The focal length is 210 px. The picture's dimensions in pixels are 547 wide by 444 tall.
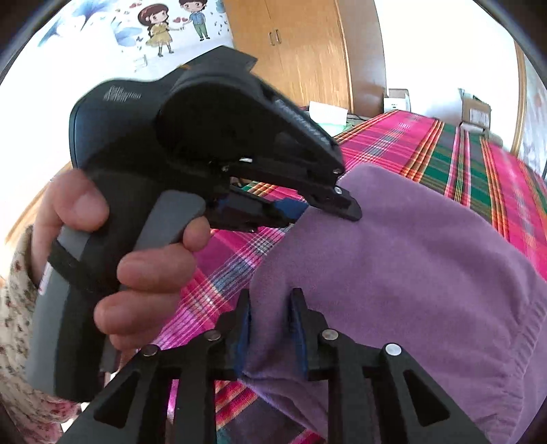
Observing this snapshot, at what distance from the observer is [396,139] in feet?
0.908

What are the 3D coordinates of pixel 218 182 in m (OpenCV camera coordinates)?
(-0.021, -0.023, 0.080)

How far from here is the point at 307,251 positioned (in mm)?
129

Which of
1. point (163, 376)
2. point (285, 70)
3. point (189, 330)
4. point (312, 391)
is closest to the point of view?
point (163, 376)

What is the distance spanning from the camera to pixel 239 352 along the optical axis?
0.238 ft

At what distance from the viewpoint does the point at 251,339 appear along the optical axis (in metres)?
0.102

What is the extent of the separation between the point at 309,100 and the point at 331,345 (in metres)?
1.157

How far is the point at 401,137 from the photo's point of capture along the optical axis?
28.2cm

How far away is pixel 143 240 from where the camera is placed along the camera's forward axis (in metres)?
0.073

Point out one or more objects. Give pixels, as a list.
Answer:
- wooden wardrobe (301, 51)

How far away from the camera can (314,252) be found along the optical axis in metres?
0.129

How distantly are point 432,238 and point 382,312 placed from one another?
7.4cm

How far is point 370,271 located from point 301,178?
7.6 centimetres

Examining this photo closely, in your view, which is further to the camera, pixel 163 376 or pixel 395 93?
pixel 395 93

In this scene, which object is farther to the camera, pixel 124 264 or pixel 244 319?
pixel 244 319

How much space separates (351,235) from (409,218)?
0.055m

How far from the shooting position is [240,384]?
10.4cm

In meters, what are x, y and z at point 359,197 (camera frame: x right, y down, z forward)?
(0.071, -0.034, 0.157)
